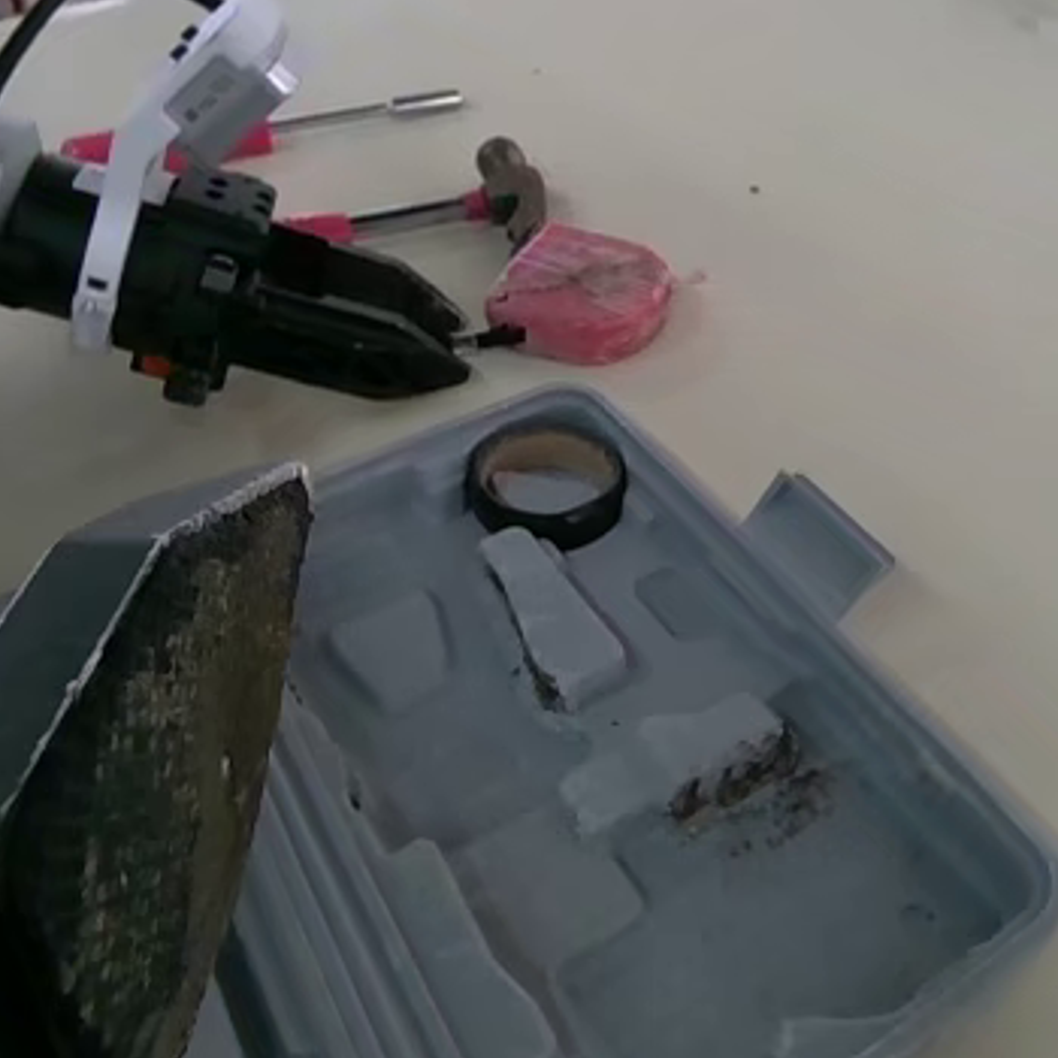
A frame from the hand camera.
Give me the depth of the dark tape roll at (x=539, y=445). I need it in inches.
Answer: Close to 13.3 inches.
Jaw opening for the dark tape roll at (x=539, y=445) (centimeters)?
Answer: Maybe 4.6 centimeters.
